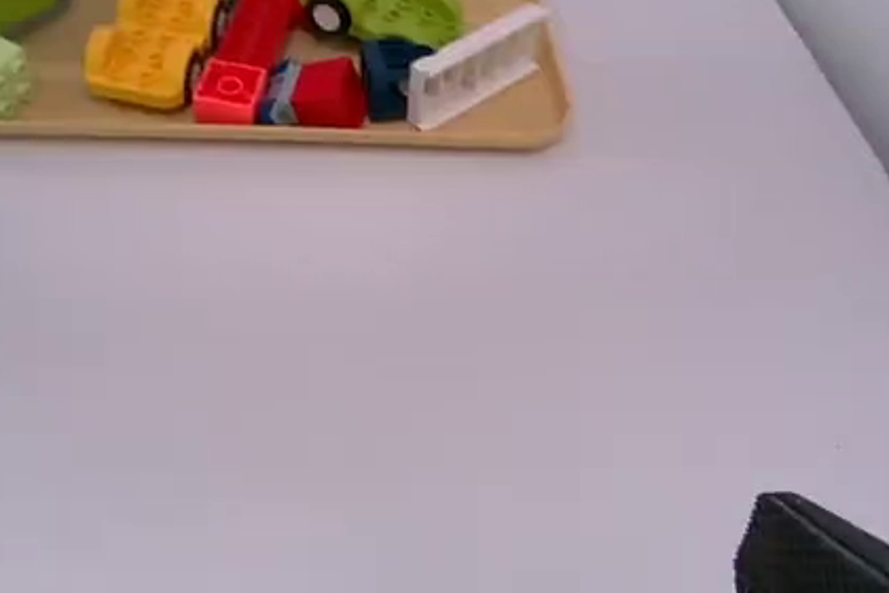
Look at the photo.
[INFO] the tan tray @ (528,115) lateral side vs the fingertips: Right
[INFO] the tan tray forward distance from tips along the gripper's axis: 38.9 centimetres
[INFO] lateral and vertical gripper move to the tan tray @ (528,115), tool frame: 10.2 centimetres right / 7.0 centimetres down
